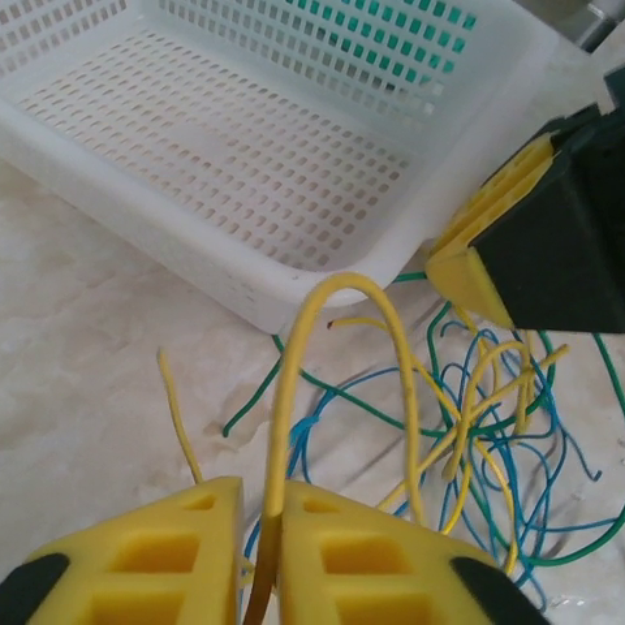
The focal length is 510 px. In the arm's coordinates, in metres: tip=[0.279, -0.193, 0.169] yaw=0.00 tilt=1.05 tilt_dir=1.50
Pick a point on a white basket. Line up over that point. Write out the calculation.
White basket: at (271, 143)
Going straight down, the gripper lands at: (218, 591)
Error right in the picture ≈ 0.024 m
Error up in the picture ≈ 0.285 m
Picture right, in the arm's axes = (cos(yaw), sin(yaw)) = (cos(0.00), sin(0.00)) = (1.000, 0.000)
Picture up, in the arm's axes = (-sin(yaw), cos(yaw)) = (0.000, 1.000)
Move = error right * picture right + error up * picture up = 0.024 * (1.000, 0.000) + 0.285 * (0.000, 1.000) = (0.024, 0.285) m
New position = tip + move = (0.279, -0.193) + (0.024, 0.285) = (0.303, 0.092) m
Length of the move = sqrt(0.024^2 + 0.285^2) = 0.286 m
Lined up to begin with (within 0.02 m)? 0.286 >= 0.02, so no
